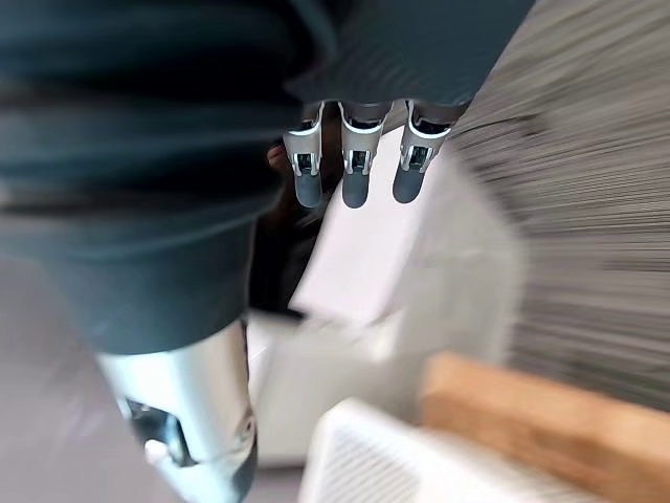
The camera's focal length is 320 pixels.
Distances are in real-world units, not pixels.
> how far between the spot at pixel (486, 48) and the spot at pixel (192, 417)
Roughly 11.6 cm
> From where this photo was taken, how far away is the spot at pixel (356, 160)?
Roughly 16.1 cm
> I'd like the distance from the camera to the spot at pixel (186, 106).
Roughly 4.8 cm
> Using depth, how far is the spot at pixel (124, 310) from the spot at pixel (325, 84)?
Roughly 6.4 cm
> Tell me how far into the scene the spot at pixel (190, 329) sits, measured from the camera.
Roughly 7.4 cm
> Which sits further from the lens, the spot at pixel (192, 417) or the spot at pixel (325, 84)?
The spot at pixel (192, 417)
